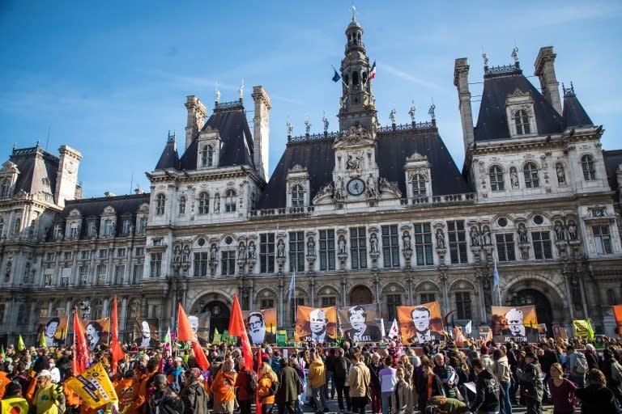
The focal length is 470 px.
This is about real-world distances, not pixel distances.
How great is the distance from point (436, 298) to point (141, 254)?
31.1 meters

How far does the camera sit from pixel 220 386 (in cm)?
1190

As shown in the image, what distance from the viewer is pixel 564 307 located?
1352 inches

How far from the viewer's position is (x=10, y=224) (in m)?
51.8

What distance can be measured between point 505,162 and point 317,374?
29.7 meters

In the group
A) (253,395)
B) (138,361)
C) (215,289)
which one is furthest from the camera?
(215,289)

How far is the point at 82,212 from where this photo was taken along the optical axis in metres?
55.3

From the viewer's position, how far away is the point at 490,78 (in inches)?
1772

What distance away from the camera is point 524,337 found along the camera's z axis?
28125 millimetres

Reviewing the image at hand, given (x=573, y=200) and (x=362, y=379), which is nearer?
(x=362, y=379)

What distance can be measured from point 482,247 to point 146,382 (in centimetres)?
3125

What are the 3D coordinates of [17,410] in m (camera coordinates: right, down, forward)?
(-5.63, 3.90, 8.95)

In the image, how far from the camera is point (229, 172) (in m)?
44.3

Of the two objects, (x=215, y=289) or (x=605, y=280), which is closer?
(x=605, y=280)

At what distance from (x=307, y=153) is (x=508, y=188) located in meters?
19.4

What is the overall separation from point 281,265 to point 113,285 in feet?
68.6

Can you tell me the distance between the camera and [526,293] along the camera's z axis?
118 ft

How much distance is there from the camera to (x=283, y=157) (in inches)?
1891

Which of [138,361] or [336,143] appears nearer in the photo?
[138,361]

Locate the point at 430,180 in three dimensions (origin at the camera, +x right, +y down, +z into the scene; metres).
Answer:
(10.18, -2.24, 39.81)

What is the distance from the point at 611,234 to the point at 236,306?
30523mm

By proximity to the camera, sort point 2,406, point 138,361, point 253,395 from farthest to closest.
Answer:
point 138,361, point 253,395, point 2,406

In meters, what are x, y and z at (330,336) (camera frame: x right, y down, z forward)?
(1.25, 8.16, 29.33)
